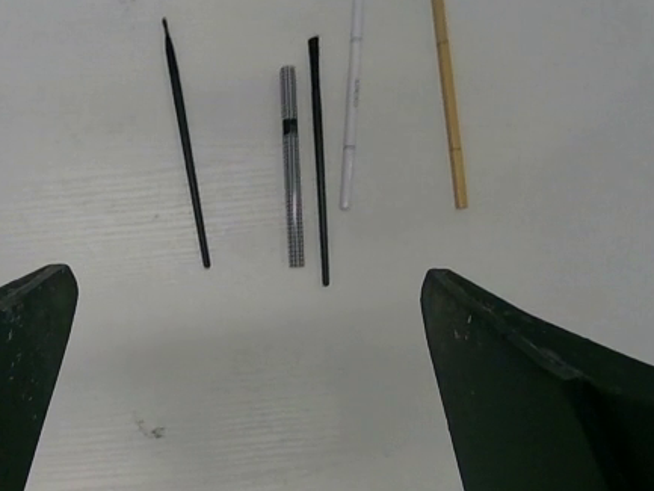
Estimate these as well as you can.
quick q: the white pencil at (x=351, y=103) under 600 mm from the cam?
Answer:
yes
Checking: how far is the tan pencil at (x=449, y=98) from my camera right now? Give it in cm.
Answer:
39.7 cm
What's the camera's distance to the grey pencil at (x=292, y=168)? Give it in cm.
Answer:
37.1 cm
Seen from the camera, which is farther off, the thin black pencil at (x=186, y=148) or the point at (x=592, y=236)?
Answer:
the point at (x=592, y=236)
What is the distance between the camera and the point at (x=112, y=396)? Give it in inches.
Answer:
13.6 in
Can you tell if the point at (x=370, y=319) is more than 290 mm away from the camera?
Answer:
yes
